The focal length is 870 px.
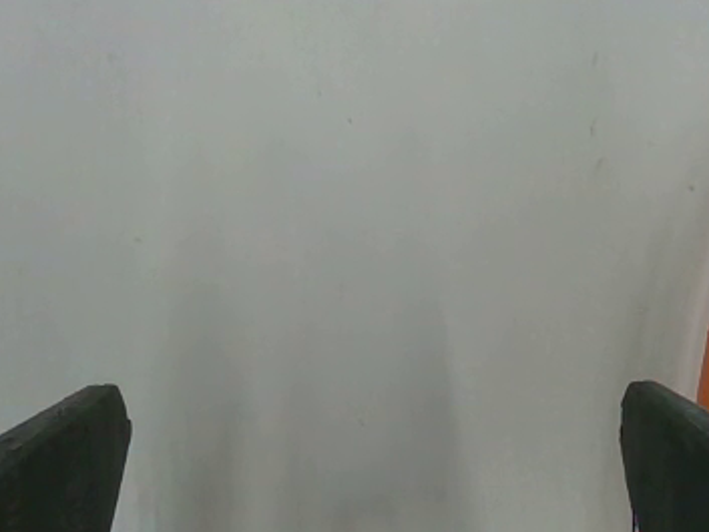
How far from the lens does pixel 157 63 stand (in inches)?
9.81

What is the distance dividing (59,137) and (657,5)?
0.581 feet

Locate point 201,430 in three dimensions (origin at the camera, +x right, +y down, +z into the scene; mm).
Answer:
(-38, 42, 220)

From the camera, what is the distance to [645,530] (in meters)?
0.134

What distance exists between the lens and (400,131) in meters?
0.244

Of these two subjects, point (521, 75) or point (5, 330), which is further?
point (521, 75)

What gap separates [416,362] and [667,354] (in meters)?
0.067

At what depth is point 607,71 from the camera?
25.1 centimetres

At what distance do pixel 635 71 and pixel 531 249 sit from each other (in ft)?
0.211

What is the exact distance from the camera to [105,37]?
0.252 metres

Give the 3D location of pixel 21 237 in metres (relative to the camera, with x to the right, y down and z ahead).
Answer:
(-0.089, -0.007, 0.234)

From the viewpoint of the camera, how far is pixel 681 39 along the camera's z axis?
25.4 centimetres

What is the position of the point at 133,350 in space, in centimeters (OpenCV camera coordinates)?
(-5.7, 2.2, 22.6)

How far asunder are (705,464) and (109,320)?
0.161m

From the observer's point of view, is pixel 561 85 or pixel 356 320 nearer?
pixel 356 320

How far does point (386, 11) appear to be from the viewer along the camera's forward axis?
0.255 metres

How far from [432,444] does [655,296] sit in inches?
2.87

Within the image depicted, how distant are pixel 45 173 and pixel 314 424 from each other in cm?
10.0

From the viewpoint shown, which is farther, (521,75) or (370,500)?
(521,75)

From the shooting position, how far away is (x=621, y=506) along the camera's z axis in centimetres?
21.5

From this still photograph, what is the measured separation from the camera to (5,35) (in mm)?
251
